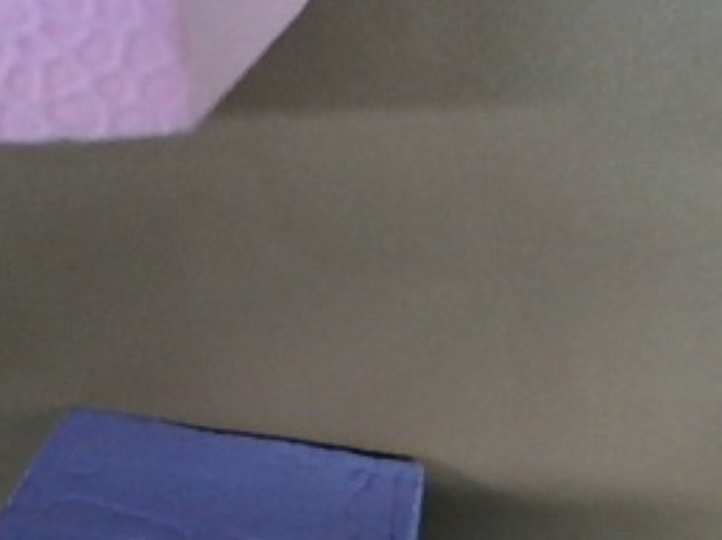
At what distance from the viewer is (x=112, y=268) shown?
0.556 feet

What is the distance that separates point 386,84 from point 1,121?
7.0 cm

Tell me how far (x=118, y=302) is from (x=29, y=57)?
86 mm

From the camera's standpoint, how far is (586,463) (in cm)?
17.4

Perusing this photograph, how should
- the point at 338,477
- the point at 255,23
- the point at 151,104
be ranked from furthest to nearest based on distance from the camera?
the point at 338,477
the point at 255,23
the point at 151,104

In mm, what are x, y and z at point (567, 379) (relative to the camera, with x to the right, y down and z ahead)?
(32, 17, 168)

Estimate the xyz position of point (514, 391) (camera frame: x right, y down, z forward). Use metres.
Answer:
(0.024, 0.019, 0.170)

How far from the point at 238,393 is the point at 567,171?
0.210ft

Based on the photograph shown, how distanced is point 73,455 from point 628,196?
0.09 m

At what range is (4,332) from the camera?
177mm

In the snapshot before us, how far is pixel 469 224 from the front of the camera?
0.16m

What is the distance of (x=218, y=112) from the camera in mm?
157

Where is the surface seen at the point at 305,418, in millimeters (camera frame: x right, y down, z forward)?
(-9, 25, 177)

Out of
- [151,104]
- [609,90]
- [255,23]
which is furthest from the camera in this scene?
[609,90]

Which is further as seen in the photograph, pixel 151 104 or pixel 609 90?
pixel 609 90

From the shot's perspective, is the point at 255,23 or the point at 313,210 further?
the point at 313,210

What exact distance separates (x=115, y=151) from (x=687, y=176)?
83 millimetres

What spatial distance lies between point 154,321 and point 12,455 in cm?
4.1

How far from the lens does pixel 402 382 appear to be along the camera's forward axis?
0.17m

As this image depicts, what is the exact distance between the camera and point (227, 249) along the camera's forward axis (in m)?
0.17

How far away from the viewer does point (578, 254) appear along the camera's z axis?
0.16 meters

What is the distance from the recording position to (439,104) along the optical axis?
0.500 feet

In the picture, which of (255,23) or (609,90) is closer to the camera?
(255,23)
